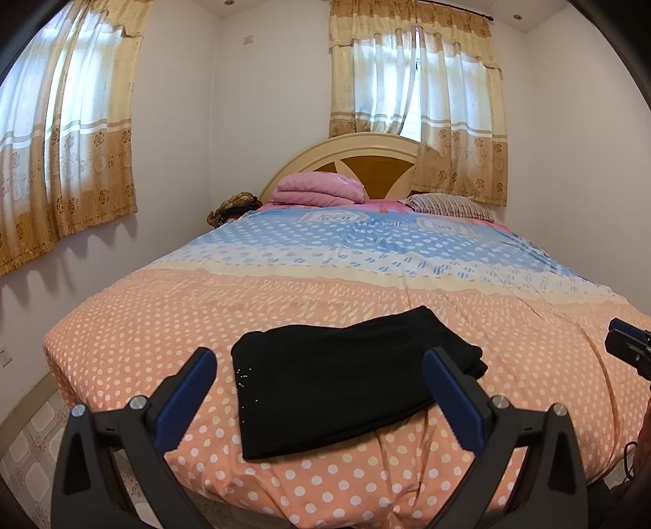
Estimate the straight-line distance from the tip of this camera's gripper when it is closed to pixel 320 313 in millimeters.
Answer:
296

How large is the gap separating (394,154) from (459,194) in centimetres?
59.8

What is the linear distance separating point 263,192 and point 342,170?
0.700 m

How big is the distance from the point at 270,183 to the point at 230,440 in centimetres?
206.9

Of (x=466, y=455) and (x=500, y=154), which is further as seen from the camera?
(x=500, y=154)

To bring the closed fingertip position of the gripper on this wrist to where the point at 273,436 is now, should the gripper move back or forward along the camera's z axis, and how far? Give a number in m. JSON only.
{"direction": "forward", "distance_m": 0.057}

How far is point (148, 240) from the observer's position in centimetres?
144.9

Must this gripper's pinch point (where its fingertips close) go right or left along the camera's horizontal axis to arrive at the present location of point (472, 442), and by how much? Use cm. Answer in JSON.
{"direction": "right", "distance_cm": 4.9}

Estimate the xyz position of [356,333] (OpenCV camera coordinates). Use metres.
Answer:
(0.048, 0.066, 0.304)

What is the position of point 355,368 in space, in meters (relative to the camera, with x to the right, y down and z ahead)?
(0.040, 0.093, 0.254)

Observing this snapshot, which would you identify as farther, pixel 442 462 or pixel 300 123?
pixel 300 123

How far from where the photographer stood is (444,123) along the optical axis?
1.472 m

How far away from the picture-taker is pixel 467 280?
0.525m

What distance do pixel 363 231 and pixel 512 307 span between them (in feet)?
2.067

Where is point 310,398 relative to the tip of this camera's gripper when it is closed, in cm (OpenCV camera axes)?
(-0.6, 7.6, 8.6)

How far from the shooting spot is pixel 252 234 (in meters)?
0.916

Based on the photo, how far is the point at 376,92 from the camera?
1530mm

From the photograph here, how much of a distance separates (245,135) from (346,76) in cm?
101.2

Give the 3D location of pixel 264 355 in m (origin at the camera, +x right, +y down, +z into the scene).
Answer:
(-0.059, 0.084, 0.270)

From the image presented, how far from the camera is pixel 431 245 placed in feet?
2.612

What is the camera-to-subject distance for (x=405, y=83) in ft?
4.743

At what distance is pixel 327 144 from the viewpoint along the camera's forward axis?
1.784m

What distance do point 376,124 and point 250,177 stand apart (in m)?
1.166

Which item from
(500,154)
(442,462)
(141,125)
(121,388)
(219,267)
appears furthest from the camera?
(500,154)

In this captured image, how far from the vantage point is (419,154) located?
1.630 meters

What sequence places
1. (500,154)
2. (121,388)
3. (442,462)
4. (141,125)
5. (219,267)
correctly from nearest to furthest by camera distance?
1. (442,462)
2. (121,388)
3. (219,267)
4. (141,125)
5. (500,154)

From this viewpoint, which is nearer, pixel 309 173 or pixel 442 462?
pixel 442 462
